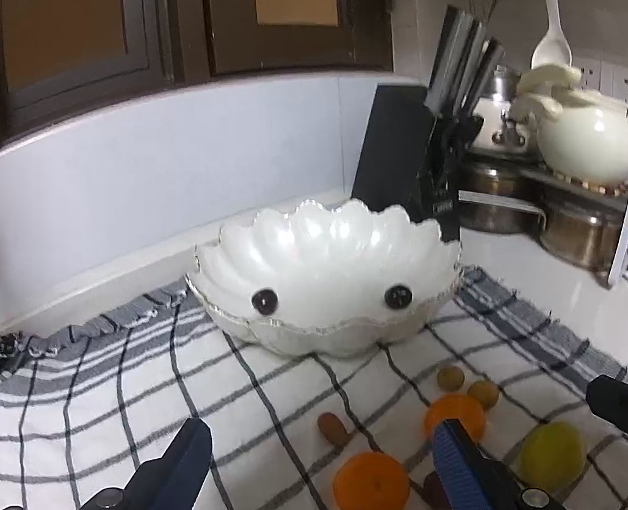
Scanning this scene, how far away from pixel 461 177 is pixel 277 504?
528 millimetres

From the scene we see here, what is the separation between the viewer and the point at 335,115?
0.57 meters

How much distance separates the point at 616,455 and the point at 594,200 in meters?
0.35

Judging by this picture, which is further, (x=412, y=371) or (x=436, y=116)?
(x=436, y=116)

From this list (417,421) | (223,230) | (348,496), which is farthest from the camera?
(223,230)

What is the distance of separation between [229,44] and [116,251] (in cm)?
34.0

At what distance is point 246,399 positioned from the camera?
0.30 m

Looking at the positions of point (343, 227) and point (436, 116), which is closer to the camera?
point (436, 116)

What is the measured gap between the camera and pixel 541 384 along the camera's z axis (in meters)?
0.28

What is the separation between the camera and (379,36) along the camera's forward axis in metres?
0.63

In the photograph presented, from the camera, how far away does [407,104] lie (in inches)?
16.89

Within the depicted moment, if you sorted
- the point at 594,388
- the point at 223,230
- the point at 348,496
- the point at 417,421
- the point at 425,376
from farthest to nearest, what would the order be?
the point at 223,230, the point at 425,376, the point at 417,421, the point at 348,496, the point at 594,388

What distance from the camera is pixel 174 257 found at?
0.48 m

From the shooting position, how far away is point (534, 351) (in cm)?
31.8

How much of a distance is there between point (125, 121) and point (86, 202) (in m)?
0.11

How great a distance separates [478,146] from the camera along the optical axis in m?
0.54

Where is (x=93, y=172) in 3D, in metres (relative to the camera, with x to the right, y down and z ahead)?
(-0.267, -0.112, 0.397)

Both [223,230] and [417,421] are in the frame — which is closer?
[417,421]

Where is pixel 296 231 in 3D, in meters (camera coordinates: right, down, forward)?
(-0.024, -0.032, 0.506)

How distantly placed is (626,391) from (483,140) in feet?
1.64

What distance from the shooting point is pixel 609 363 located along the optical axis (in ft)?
0.92

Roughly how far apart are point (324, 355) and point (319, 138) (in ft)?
1.18

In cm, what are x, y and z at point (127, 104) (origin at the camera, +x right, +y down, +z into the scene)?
(-23.1, -20.1, 40.9)
